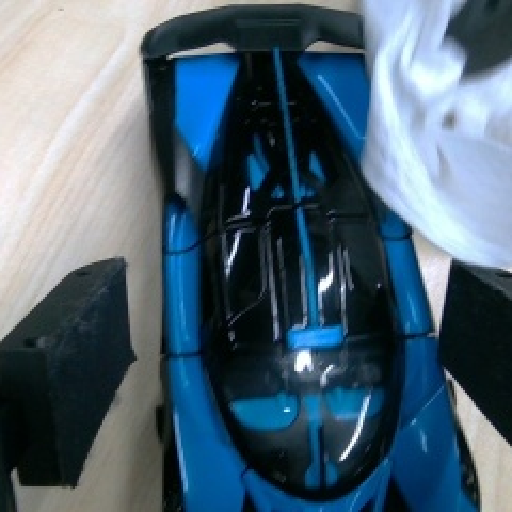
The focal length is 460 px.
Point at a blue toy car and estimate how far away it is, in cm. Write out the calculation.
Pixel: (310, 421)
Endpoints: (164, 267), (415, 255)
Size in pixels = √((415 − 164)² + (267 − 255)²) = 251 px
Physical size ≈ 5.4 cm
Distance = focal length × physical size / size in pixels = 460 × 5.4 / 251 = 9.9 cm
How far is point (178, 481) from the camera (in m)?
0.092
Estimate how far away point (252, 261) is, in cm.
9.6
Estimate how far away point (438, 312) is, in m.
0.126
